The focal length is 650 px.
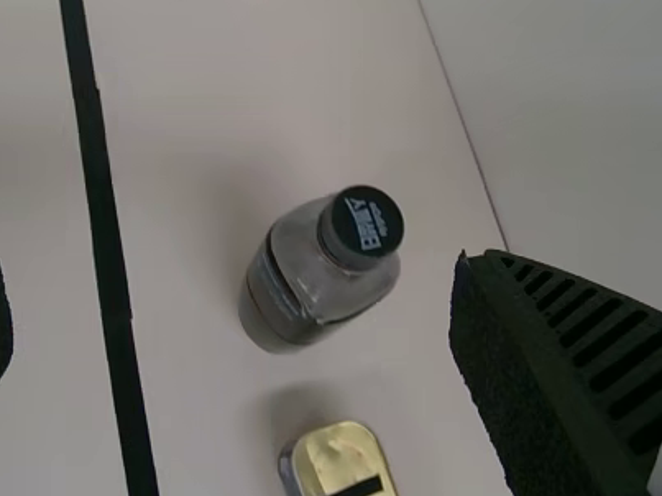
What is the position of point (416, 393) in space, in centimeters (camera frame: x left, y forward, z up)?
(-6.0, 46.8, -10.3)

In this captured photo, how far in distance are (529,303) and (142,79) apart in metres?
0.448

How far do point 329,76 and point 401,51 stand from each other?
0.080m

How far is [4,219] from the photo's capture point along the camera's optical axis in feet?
1.362

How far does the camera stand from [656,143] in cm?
40.2

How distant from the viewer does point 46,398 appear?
38.6 cm

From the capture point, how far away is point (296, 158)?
0.504 metres

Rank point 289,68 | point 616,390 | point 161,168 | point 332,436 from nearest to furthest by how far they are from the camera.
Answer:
1. point 616,390
2. point 332,436
3. point 161,168
4. point 289,68

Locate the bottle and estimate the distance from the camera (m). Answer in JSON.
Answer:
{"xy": [319, 273], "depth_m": 0.327}

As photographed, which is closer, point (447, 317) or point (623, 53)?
point (623, 53)

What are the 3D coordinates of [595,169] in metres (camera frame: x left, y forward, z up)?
(-0.177, 0.448, 0.053)

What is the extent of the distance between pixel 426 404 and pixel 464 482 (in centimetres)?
5.7

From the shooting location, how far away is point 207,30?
20.52 inches

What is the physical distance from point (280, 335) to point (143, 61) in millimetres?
250

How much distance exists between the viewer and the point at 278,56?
53.4cm

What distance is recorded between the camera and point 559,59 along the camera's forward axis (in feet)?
1.517

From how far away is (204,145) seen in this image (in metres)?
0.482

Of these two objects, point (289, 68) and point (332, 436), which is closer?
point (332, 436)
